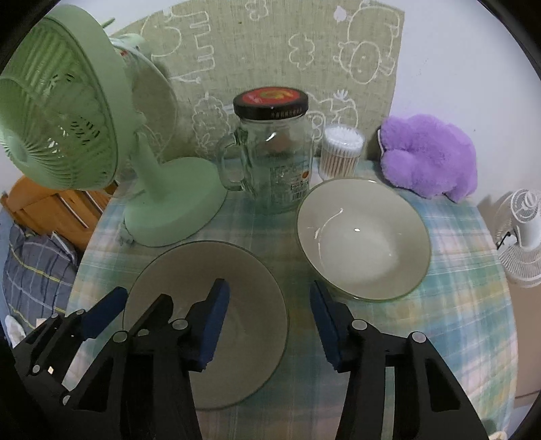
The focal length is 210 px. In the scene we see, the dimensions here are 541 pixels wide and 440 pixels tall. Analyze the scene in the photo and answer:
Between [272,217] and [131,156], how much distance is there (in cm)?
19.5

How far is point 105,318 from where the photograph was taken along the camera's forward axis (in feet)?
0.351

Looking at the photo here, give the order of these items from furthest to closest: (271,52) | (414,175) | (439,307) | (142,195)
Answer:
(142,195) → (414,175) → (271,52) → (439,307)

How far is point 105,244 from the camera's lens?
25.1 centimetres

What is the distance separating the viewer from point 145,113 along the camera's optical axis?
10.32 inches

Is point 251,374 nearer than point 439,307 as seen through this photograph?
Yes

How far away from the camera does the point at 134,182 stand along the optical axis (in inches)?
13.11

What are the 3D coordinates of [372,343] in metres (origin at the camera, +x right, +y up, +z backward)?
(0.038, -0.041, -0.062)

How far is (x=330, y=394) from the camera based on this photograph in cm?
14.0

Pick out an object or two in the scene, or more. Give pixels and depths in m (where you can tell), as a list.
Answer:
- purple plush (429,159): 0.227 m
- glass mug jar (271,162)
- green desk fan (169,206): 0.257 m
- grey-green plate (243,271): 0.152 m
- white bowl (363,237): 0.207 m
- small white fan (521,234)

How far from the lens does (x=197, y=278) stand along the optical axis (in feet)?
0.531

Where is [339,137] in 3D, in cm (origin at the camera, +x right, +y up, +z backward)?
(9.1, 12.2, -23.9)

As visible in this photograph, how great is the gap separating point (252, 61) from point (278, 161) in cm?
16.8

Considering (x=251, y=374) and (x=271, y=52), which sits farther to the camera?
(x=271, y=52)

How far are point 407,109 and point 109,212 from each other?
0.542m

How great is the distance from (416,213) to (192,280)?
21.4 cm

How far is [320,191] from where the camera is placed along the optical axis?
0.190 metres

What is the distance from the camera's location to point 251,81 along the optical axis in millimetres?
237
